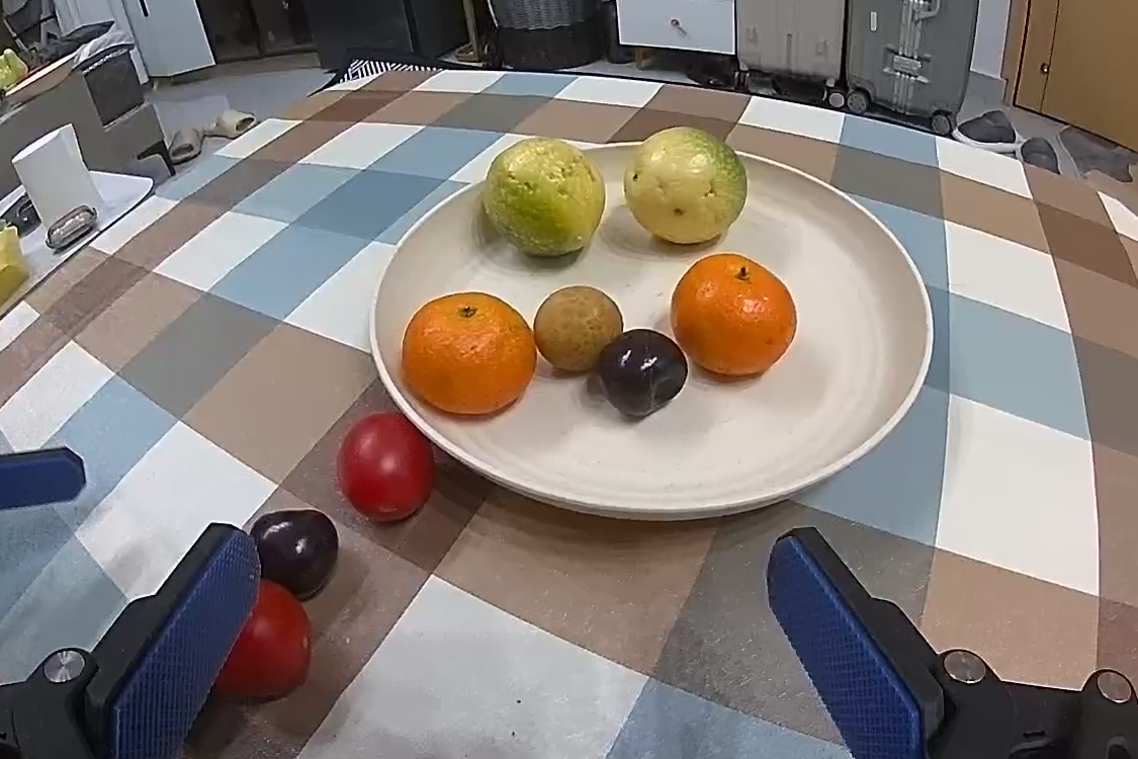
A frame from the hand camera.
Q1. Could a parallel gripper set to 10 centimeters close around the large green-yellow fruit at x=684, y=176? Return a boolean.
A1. True

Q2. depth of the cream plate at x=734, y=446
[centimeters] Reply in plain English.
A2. Measured from the camera, the cream plate at x=734, y=446 is 19.6 centimeters away.

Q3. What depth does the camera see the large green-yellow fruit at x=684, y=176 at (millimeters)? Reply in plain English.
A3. Seen from the camera, the large green-yellow fruit at x=684, y=176 lies at a depth of 246 millimeters.

